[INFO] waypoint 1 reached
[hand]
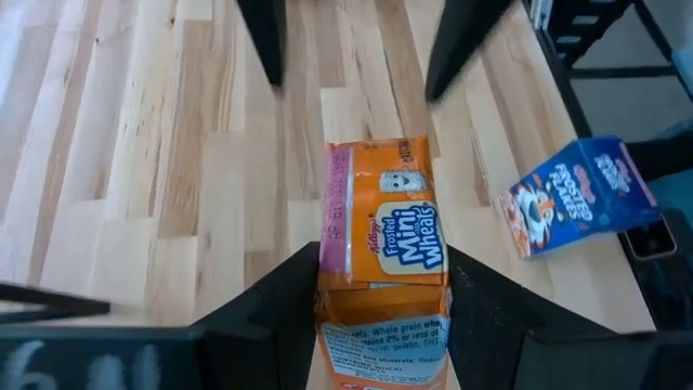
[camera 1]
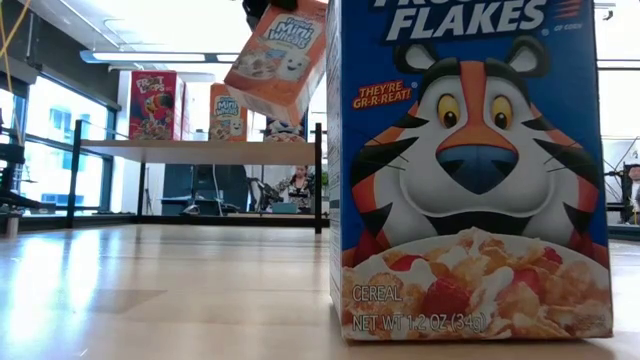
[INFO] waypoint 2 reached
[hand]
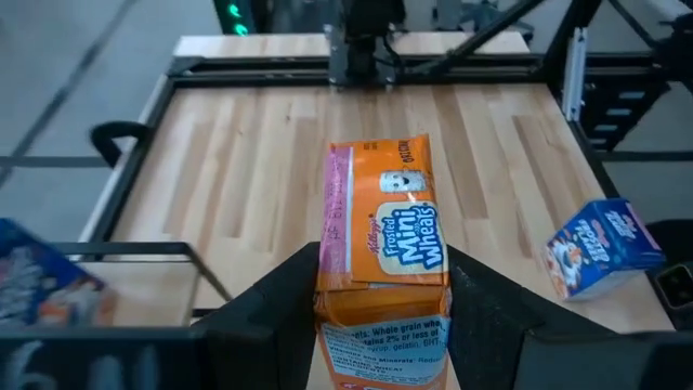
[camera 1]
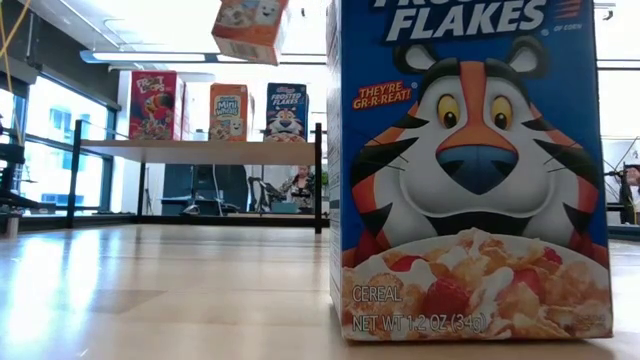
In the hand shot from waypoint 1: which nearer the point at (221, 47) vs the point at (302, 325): the point at (302, 325)
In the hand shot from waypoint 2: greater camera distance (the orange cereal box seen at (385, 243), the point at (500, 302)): the orange cereal box seen at (385, 243)
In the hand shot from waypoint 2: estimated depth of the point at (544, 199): 53 centimeters
